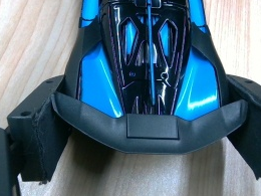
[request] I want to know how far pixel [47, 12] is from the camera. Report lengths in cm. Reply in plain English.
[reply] Approximately 13.5cm.
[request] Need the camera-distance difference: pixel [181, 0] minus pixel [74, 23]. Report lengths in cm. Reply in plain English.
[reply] About -4.1cm.
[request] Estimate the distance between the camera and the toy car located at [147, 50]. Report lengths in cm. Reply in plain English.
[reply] That's 8.2cm.
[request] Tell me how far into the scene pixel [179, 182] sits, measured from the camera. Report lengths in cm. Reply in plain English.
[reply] 9.7cm or so.
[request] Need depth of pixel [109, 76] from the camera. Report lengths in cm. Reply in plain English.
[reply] Close to 8.0cm.
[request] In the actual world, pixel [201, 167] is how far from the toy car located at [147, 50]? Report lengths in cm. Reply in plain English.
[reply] They're about 5.9cm apart.
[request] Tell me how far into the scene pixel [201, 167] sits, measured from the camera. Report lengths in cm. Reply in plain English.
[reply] Close to 10.0cm.
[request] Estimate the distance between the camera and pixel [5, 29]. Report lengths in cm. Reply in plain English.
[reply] Depth: 12.7cm.
